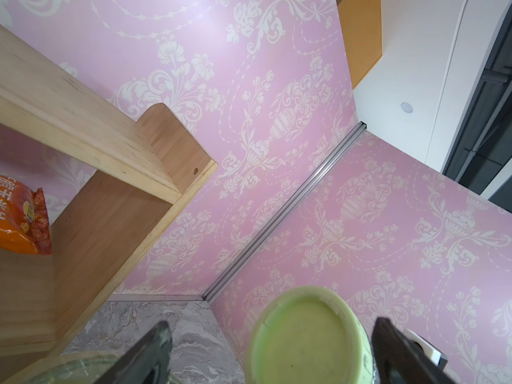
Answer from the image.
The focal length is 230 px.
Where does the pale green lid sit, left or right, with respect to the gripper?
I'm going with right.
I need the approach-axis distance from the fingertips to the pale green lid.
Something like 1.9 centimetres.
Does the hand have to go higher or lower in its camera image to point at the pale green lid?
Move down in the image.
